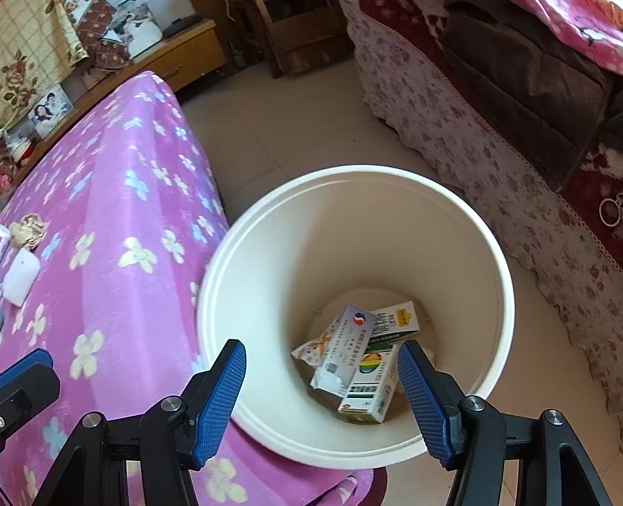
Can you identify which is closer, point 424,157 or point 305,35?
point 424,157

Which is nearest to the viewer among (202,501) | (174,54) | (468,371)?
(202,501)

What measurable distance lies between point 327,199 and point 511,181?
33.8cm

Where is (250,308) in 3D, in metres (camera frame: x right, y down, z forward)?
(-0.067, 0.061, 0.314)

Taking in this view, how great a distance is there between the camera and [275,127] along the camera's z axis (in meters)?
0.979

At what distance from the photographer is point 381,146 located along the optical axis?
2.627 ft

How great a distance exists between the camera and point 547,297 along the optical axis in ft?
1.543

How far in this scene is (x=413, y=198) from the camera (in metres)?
0.265

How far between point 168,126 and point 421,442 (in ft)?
1.917

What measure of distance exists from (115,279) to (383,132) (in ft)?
2.778

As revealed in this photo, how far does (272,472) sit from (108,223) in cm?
24.4

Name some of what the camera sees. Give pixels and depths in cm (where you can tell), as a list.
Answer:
- crumpled tan paper ball [29, 228]
- cream plastic bin [499, 276]: 19.3 cm

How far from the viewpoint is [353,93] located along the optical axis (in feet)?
3.245

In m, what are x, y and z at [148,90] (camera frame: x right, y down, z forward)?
(-0.330, -0.336, 0.457)

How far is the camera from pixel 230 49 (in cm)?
127.6

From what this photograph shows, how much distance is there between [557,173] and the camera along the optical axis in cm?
26.2

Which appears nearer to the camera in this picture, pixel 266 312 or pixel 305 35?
pixel 266 312

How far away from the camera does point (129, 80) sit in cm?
52.7
